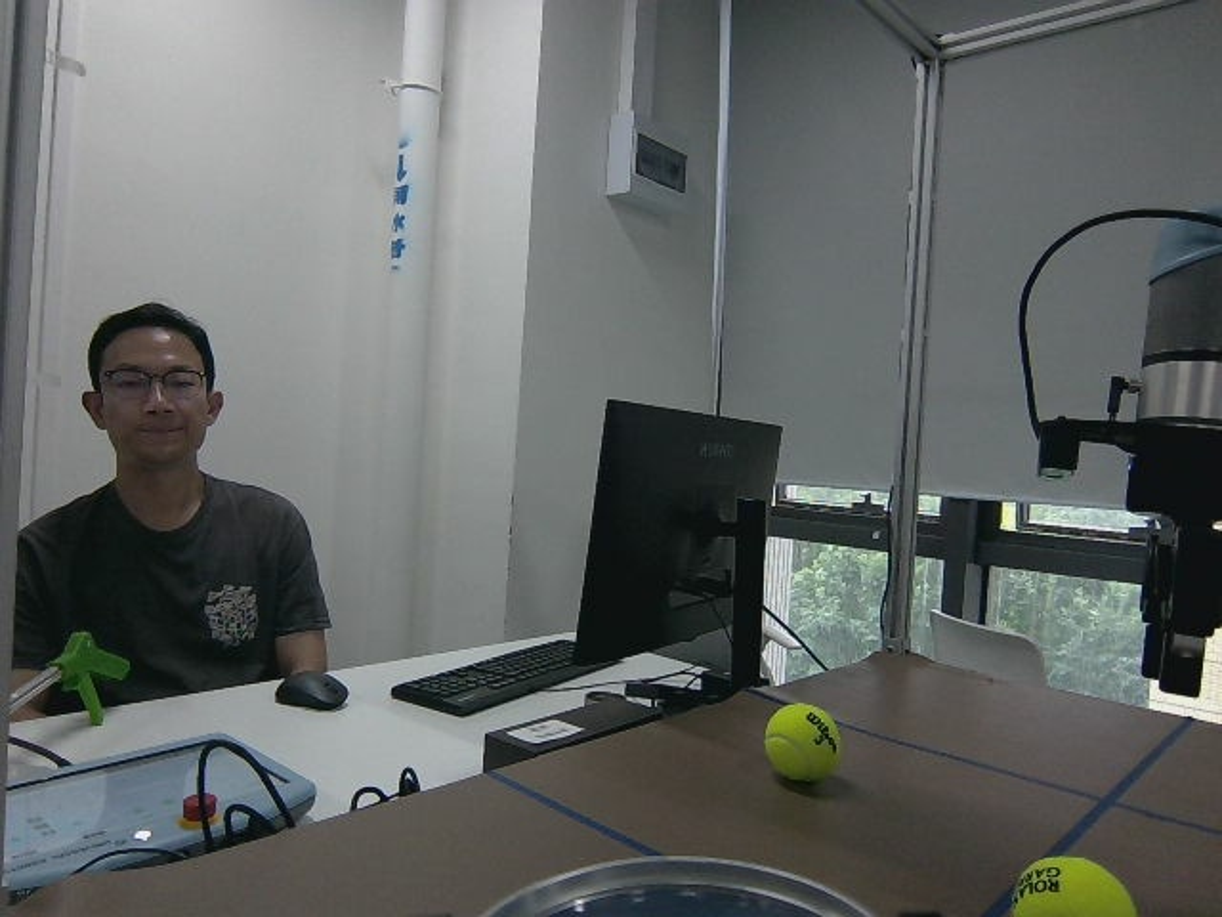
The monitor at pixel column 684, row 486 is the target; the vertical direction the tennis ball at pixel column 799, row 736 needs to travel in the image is up.
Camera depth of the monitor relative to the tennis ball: farther.
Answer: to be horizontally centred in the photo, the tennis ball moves left.
